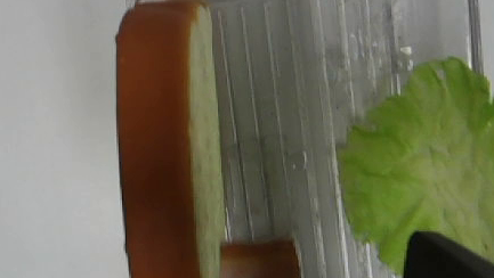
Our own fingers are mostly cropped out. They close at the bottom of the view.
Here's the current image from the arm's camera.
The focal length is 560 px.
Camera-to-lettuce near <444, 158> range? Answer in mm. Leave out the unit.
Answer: 243
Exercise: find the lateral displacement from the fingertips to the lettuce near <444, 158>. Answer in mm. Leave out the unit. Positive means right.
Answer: +115
